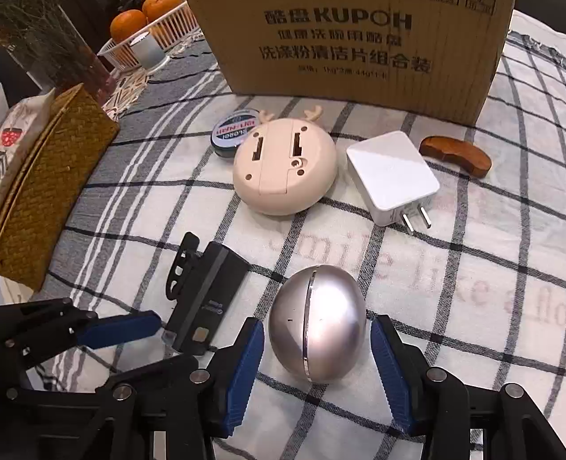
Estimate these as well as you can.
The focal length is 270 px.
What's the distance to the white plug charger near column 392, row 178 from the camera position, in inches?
6.0 inches
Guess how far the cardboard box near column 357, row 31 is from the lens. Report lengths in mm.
145 millimeters
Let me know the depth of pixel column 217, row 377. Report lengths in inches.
3.1 inches
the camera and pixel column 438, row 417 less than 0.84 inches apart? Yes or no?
No
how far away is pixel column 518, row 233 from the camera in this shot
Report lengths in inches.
5.3 inches
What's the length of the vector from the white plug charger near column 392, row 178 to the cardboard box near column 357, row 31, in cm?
10.6 centimeters
